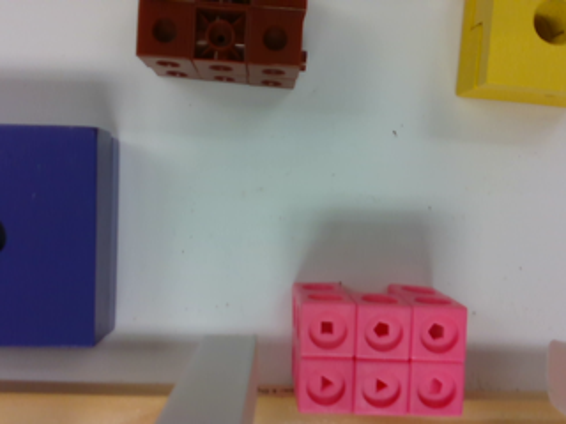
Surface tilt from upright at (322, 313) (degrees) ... 81
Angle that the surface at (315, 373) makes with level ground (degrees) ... 18
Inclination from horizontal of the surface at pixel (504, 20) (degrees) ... 2
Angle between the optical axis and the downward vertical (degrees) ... 4
